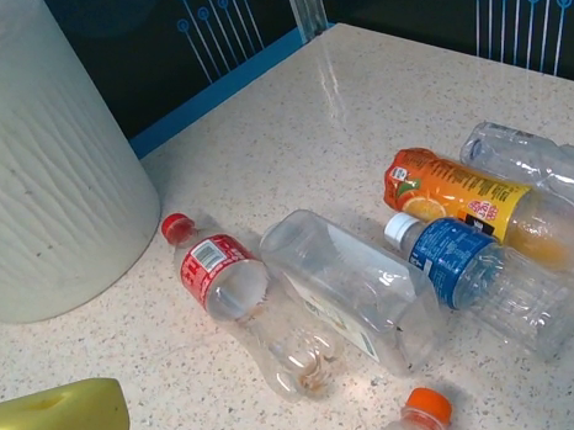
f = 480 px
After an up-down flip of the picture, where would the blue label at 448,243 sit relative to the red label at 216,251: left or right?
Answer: right
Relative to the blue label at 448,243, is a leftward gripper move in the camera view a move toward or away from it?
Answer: away from
